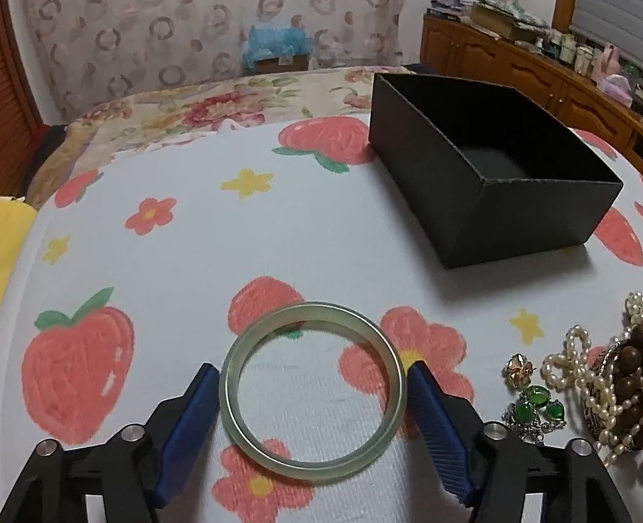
Please determine whether the strawberry-print cloth located at 188,252 is closer to the camera than pixel 318,428. Format: JSON Answer: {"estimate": false}
In this picture, how far from the camera is pixel 213,473 (cm)? Format: JSON Answer: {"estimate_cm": 9.5}
Figure out whether pixel 205,360 or pixel 229,276 is nearer the camera. Format: JSON Answer: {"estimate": "pixel 205,360"}
Depth to pixel 253,438, please. (Unit: cm) Format: JSON Answer: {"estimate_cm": 10.3}
